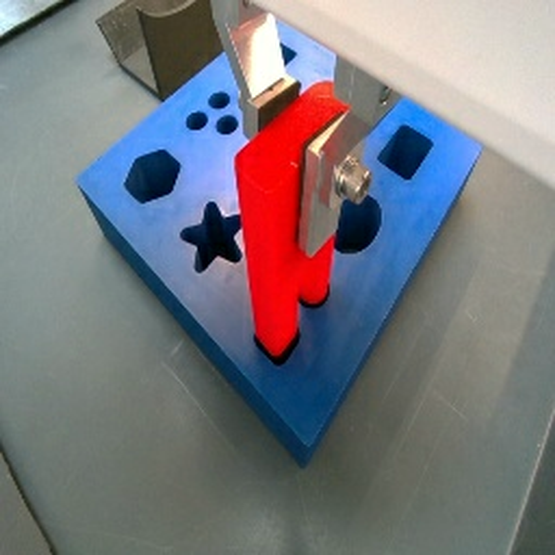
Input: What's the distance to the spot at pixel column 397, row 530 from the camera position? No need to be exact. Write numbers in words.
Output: Twenty centimetres.
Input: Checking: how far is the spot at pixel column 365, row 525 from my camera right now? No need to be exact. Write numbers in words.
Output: Twenty centimetres.
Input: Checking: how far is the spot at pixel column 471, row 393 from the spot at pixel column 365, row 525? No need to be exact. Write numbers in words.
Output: Ten centimetres.
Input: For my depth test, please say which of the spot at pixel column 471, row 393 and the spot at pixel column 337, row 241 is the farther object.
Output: The spot at pixel column 337, row 241.
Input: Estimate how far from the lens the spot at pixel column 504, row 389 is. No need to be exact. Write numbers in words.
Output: Twenty-four centimetres.
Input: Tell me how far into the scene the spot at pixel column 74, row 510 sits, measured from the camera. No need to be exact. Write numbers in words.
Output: Twenty-one centimetres.
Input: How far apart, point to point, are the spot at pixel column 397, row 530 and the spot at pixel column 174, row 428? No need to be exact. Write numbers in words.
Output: Fifteen centimetres.
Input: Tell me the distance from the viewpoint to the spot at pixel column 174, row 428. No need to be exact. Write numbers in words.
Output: Twenty-three centimetres.
